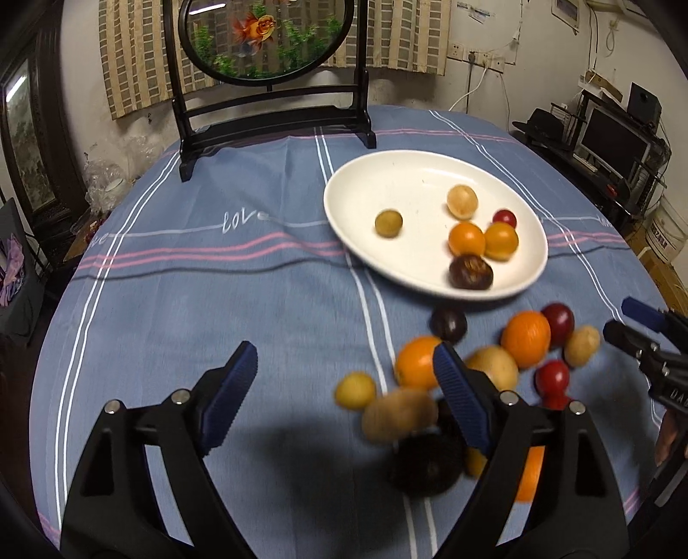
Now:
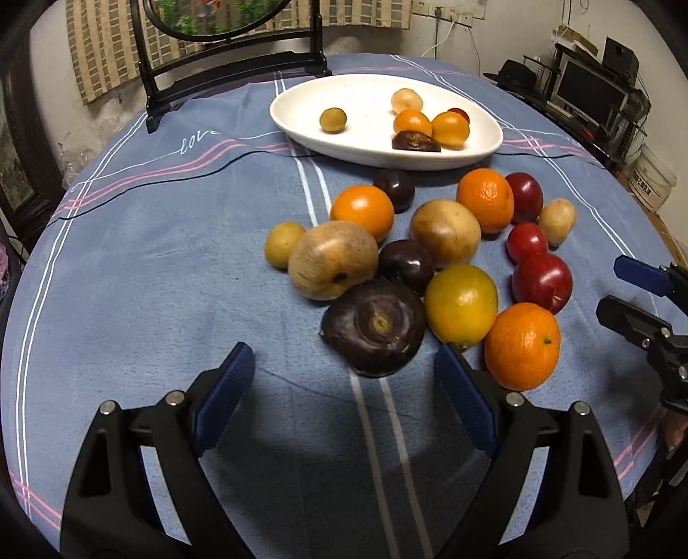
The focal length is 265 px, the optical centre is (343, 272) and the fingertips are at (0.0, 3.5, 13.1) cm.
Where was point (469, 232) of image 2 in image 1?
[510, 384]
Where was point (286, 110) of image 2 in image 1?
[339, 204]
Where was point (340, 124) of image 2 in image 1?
[396, 230]
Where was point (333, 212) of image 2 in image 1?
[398, 365]
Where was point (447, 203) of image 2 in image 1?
[496, 355]
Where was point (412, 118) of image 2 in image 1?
[467, 234]
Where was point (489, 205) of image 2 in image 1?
[529, 352]
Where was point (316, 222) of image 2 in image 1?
[378, 361]
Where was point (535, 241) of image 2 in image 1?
[559, 378]
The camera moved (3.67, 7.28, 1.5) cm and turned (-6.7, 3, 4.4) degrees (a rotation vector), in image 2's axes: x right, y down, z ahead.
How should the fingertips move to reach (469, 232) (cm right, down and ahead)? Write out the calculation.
Match in image 1: (510, 384)
Lens distortion: too large to triangulate
Depth: about 14.0 cm
Right of the camera: about 7.3 cm
Down from the camera: about -2.3 cm
Offset = (right, down, depth) - fingertips = (7.3, -2.3, 14.0) - (0.0, 3.5, 13.1) = (7.3, -5.8, 0.9) cm
Between the fingers? no
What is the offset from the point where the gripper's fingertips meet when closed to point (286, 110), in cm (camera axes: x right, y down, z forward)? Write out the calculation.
Match in image 1: (339, 204)
Lens distortion: too large to triangulate
Depth: about 25.0 cm
Right of the camera: about -6.4 cm
Down from the camera: about -18.1 cm
Offset = (right, down, depth) - fingertips = (-6.4, -18.1, 25.0) - (0.0, 3.5, 13.1) = (-6.4, -21.6, 11.9) cm
Between the fingers? no
